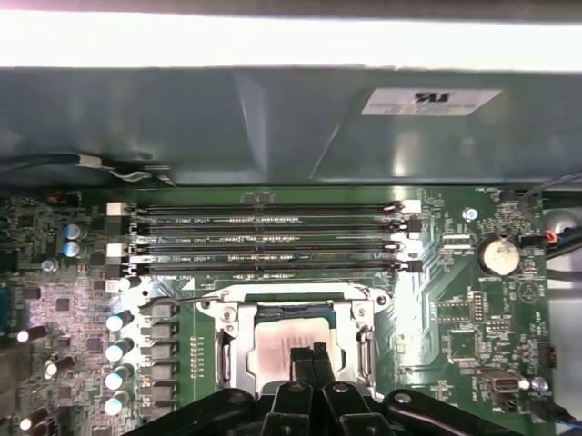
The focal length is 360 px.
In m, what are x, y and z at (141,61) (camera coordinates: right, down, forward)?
(-0.020, -0.021, 0.048)

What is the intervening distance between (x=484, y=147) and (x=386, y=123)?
0.170 ft

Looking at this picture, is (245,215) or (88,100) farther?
(245,215)

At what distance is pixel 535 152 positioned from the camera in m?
0.140

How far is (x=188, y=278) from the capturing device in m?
0.192

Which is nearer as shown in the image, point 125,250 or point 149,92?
point 149,92

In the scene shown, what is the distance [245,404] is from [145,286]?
0.109 meters

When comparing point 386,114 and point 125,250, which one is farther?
point 125,250

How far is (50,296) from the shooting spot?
0.188 meters

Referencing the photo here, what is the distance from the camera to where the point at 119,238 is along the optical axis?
176mm

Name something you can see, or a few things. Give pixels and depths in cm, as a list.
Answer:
- cpu cover (241, 350): 18.3 cm

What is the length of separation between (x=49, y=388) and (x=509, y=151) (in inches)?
9.55

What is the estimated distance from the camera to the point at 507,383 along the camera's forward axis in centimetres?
18.4

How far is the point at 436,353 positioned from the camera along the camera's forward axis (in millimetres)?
196

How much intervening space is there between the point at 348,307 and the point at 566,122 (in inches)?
4.82

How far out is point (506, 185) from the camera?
0.667 ft

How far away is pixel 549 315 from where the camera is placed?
21.5 cm

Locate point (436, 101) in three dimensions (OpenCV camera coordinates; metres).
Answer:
(0.037, -0.030, 0.090)
